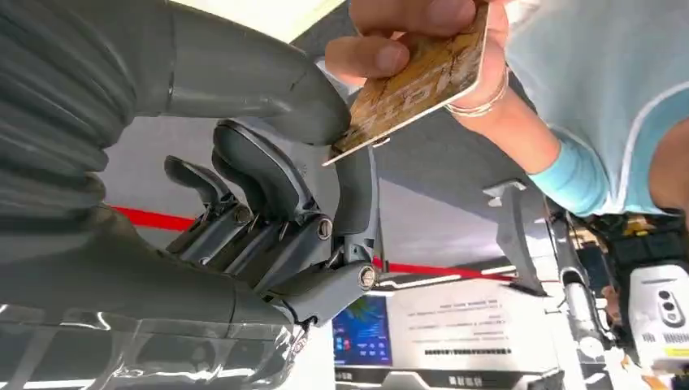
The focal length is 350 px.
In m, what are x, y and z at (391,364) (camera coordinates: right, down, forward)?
(0.638, 2.304, 4.839)

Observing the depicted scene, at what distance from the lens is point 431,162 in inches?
90.18

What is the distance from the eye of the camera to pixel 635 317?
1096 mm

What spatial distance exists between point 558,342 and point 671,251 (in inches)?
136.59

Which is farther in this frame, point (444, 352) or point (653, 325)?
point (444, 352)

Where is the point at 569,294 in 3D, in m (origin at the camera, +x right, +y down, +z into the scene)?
(0.849, 0.365, 1.315)

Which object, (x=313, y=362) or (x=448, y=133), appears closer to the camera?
(x=448, y=133)

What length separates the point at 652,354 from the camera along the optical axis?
105.1 cm

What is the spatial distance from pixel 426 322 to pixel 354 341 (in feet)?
3.742

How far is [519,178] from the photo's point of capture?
103.46 inches

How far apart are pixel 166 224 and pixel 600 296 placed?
1475 millimetres

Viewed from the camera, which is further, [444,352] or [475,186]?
[444,352]

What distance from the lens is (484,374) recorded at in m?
4.175

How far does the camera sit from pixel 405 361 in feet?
15.591

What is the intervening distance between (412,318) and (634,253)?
410.8cm

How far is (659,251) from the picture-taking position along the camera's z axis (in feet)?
3.629

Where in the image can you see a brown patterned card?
(418, 81)

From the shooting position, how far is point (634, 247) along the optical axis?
1160 millimetres
